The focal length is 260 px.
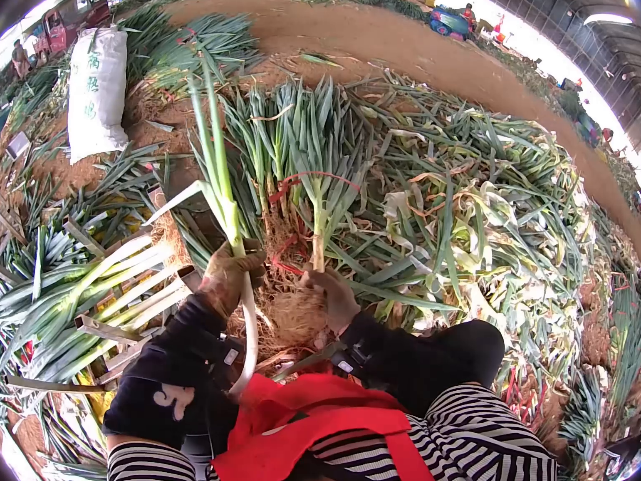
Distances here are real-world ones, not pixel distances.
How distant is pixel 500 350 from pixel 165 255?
2.662 ft

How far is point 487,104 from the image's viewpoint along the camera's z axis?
81.62 inches

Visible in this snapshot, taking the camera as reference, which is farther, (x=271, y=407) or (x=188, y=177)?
(x=188, y=177)

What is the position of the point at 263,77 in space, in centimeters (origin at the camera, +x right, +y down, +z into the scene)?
(-36.5, -103.7, 135.3)

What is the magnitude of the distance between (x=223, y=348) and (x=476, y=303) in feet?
2.767

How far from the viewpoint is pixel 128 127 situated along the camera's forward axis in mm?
1077

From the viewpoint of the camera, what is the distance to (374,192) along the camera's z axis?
3.358 ft

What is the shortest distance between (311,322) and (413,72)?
2359 millimetres

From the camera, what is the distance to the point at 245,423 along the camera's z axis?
327 millimetres

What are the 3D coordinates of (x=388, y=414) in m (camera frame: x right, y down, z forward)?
(0.084, 0.215, 0.255)

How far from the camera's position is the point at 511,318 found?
79.6 cm

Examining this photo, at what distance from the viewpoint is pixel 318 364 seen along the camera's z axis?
718 mm

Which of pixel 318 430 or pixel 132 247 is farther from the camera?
pixel 132 247

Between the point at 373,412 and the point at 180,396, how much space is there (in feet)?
0.795

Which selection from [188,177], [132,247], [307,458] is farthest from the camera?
[188,177]

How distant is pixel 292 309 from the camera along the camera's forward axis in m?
0.435

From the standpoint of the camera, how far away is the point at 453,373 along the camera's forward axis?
380 mm

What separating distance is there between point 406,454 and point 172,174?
3.858 ft

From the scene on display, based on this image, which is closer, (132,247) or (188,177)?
(132,247)

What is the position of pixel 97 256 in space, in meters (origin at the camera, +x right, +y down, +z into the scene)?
(-0.675, 0.050, 0.552)

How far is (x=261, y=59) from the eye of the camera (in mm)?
1499

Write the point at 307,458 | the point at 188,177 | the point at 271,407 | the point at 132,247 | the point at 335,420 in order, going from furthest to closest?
1. the point at 188,177
2. the point at 132,247
3. the point at 271,407
4. the point at 335,420
5. the point at 307,458

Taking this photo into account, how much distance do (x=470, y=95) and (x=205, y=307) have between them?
283.8 cm
